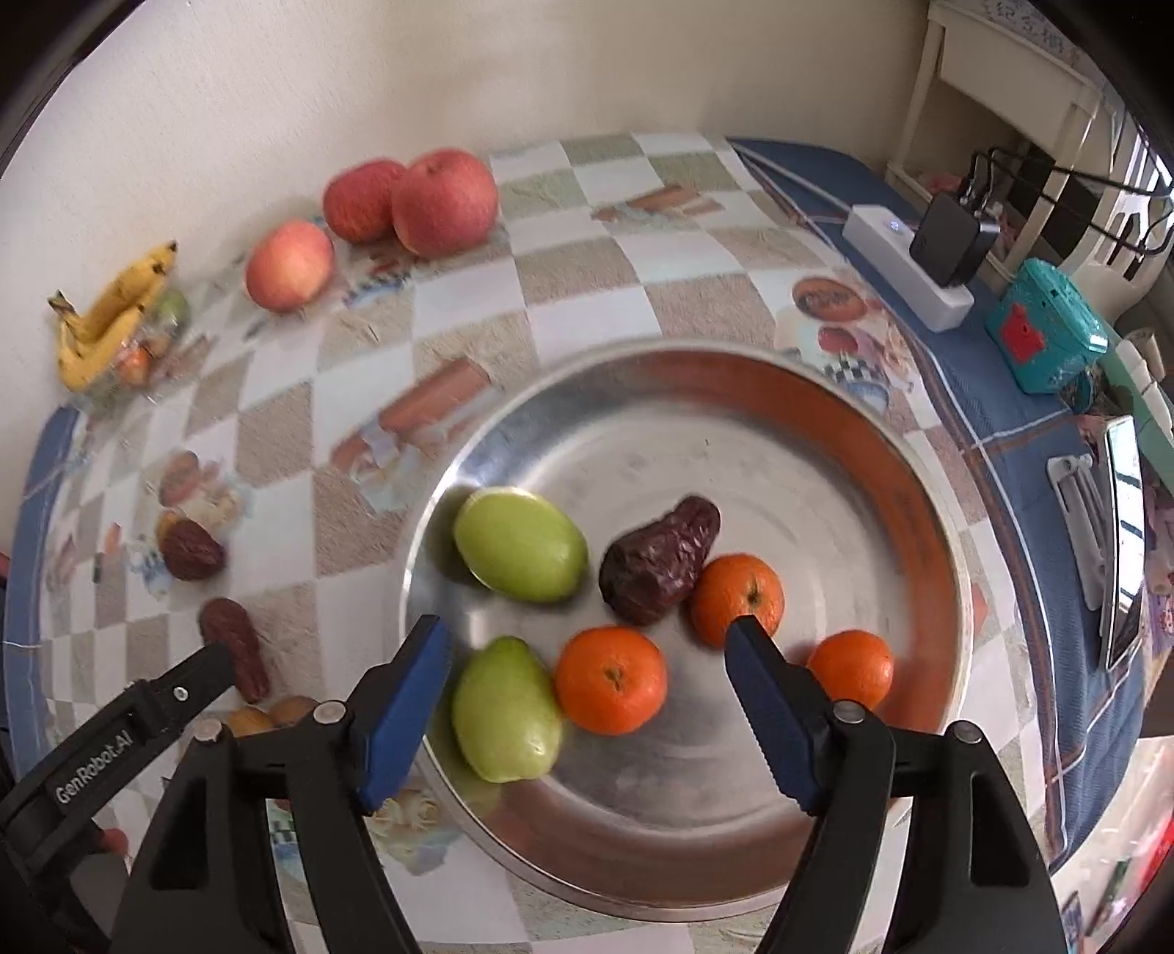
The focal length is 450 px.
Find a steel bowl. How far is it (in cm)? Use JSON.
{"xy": [670, 820], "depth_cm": 13.9}
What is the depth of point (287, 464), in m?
0.21
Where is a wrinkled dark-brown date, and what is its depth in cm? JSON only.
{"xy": [650, 568], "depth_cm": 14.2}
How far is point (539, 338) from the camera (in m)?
0.22
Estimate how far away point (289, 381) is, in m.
0.23
